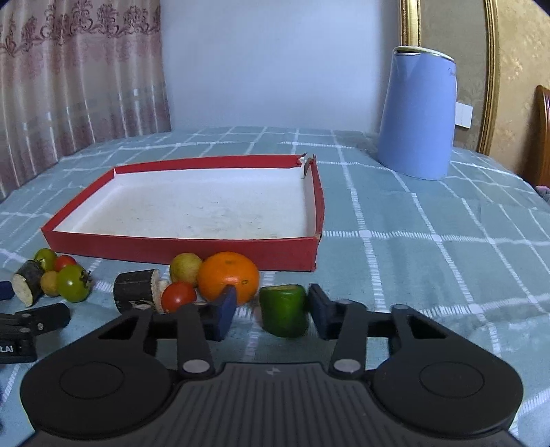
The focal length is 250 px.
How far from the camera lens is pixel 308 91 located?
3.276ft

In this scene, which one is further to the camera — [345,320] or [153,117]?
[153,117]

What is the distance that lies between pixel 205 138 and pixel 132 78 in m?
0.953

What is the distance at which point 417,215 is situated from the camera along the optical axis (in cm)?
28.3

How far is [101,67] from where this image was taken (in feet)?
2.750

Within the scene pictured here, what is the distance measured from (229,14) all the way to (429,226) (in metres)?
1.254

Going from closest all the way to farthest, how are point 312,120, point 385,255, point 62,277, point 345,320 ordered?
point 345,320 → point 62,277 → point 385,255 → point 312,120

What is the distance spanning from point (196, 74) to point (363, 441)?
4.726 ft

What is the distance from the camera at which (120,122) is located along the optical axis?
109.2 cm

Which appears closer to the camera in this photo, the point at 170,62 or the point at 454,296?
the point at 454,296

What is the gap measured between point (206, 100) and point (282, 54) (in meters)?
0.469

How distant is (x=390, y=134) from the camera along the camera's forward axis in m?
0.399

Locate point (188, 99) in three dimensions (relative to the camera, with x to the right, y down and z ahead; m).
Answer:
(-0.456, -0.704, 1.226)

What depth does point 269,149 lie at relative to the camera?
0.496 metres

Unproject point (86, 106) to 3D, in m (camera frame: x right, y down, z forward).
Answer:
(-0.829, -0.551, 0.833)

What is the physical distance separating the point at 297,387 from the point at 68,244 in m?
0.286

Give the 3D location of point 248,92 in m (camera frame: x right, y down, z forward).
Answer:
(-0.111, -0.646, 1.094)

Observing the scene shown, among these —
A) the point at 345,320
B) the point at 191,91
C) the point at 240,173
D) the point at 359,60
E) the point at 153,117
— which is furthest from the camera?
the point at 153,117

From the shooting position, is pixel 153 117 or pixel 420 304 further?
pixel 153 117

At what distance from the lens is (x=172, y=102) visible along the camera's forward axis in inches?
49.90

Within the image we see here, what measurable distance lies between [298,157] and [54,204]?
43.6 cm

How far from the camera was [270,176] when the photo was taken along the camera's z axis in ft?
1.182

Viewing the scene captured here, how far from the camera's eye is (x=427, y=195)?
0.327 meters
